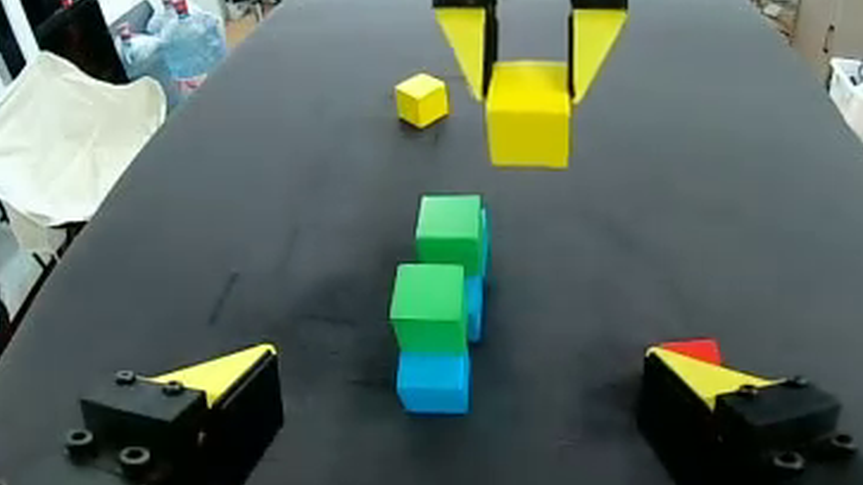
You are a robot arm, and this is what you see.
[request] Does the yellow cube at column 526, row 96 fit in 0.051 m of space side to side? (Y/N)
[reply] Y
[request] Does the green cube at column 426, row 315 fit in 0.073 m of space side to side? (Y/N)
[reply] Y
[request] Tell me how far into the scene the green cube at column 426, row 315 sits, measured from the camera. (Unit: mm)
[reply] The green cube at column 426, row 315 sits about 206 mm away.
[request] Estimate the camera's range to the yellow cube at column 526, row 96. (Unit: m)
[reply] About 0.185 m.
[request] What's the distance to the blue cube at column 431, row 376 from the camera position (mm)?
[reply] About 211 mm from the camera.
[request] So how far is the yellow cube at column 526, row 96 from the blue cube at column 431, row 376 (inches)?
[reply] Looks like 5.1 in.
